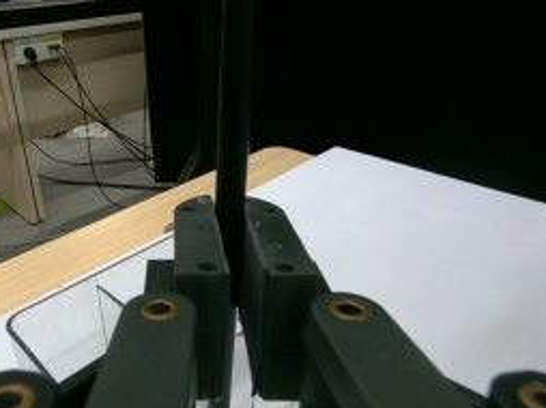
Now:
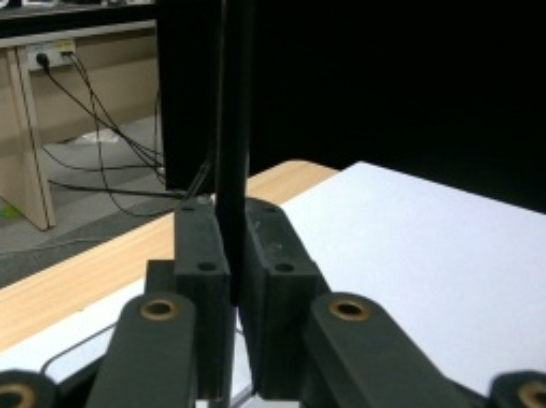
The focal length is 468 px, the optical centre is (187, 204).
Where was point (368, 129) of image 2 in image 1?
[351, 119]
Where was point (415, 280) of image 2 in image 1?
[381, 255]
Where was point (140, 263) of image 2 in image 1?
[122, 244]
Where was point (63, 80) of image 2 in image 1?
[51, 74]
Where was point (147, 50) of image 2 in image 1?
[134, 43]
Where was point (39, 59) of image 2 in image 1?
[27, 52]
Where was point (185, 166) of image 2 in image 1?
[174, 159]
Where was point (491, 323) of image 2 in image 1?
[449, 292]
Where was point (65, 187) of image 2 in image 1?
[54, 181]
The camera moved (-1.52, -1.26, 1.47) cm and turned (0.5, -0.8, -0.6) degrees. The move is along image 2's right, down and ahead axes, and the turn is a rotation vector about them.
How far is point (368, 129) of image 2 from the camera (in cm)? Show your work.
Match in image 1: (351, 119)
Lens distortion: small
With the camera's turn undone = (351, 119) rotated by (-0.5, 0.8, 0.6) degrees = (359, 125)
Parallax in x = 359 − 368 = -9 px, too small to triangulate
Estimated depth ≈ 102.4 cm
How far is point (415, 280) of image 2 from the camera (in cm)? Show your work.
Match in image 1: (381, 255)
Lens distortion: small
With the camera's turn undone = (381, 255) rotated by (-0.5, 0.8, 0.6) degrees = (388, 262)
Parallax in x = 388 − 415 = -27 px
Pixels from centre = 388 − 187 = 201 px
Depth = (focal length × move right − pixels from centre × move ahead) / parallax = (468 × (-1.52) − 201 × 1.47) / (-27) = (-711.36 − 295.47) / (-27) = -1006.83 / (-27) = 37.3 cm
